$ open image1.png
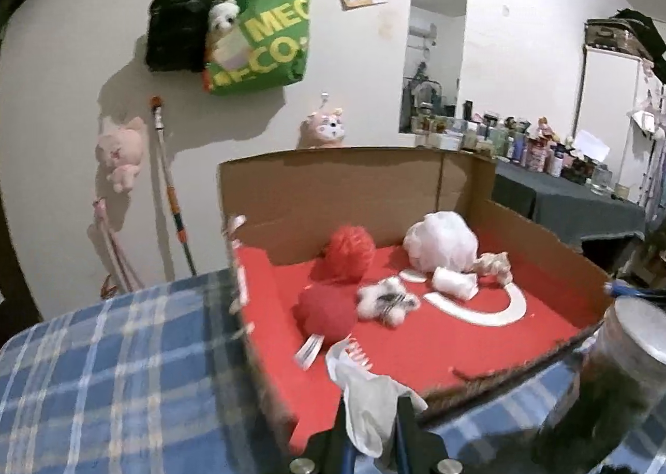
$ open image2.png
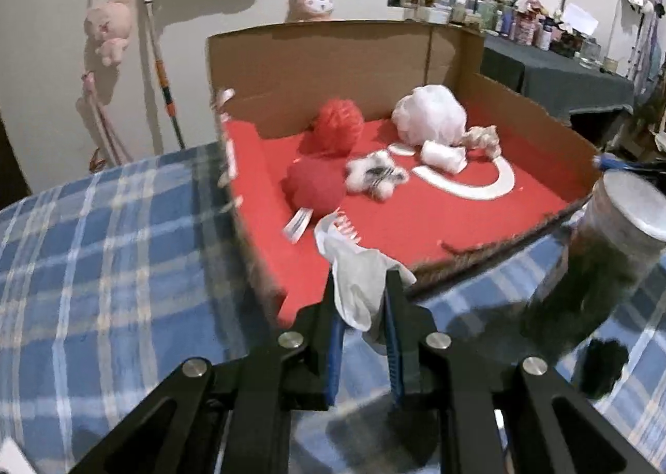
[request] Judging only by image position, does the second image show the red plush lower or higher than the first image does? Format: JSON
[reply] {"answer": "higher"}
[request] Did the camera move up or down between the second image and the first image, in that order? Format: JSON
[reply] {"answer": "up"}
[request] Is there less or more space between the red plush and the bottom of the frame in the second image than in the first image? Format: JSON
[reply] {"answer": "more"}
